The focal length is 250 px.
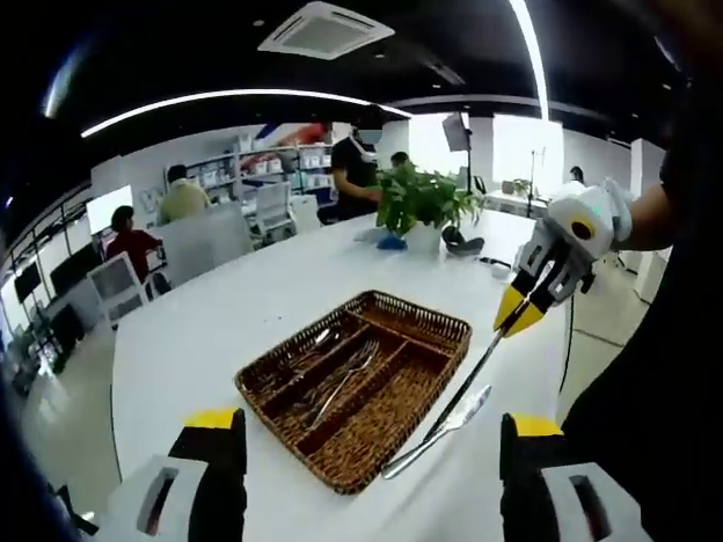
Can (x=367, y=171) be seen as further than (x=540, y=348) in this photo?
Yes

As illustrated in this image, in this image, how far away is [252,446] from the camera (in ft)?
0.855

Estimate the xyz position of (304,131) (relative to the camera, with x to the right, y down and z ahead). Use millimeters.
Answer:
(-1316, -3155, 4757)

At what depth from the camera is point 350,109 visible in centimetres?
499.5

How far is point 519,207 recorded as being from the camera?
261.7cm

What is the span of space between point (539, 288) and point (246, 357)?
20.04 inches

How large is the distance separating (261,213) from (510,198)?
303.7cm

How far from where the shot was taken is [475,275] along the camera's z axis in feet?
2.294

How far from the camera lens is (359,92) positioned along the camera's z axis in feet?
13.120

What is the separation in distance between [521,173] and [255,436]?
5.259m

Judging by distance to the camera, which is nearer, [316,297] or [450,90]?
[316,297]

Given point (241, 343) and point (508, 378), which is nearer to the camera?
point (508, 378)

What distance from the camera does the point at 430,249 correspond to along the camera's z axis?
86.5cm

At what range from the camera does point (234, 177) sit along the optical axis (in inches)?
160.35

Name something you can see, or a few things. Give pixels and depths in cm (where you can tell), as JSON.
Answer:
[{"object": "dark-handled knife", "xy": [469, 380]}, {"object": "brown wicker tray", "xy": [392, 418], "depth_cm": 29.9}, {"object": "potted plant", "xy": [423, 203], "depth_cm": 73.7}]

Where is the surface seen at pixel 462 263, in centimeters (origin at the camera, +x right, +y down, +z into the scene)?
(34.2, -3.0, 78.0)

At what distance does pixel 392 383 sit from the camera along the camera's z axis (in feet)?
1.175

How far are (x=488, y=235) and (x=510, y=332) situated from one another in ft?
3.303
